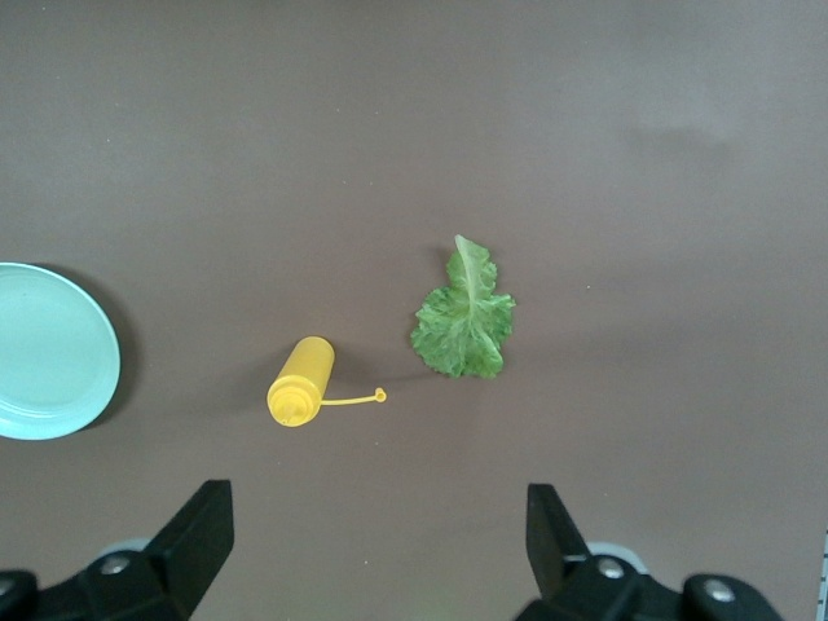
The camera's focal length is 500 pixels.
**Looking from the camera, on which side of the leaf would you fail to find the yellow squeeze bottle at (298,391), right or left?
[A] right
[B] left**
A

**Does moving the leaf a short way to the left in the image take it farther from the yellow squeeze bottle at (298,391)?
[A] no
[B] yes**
A

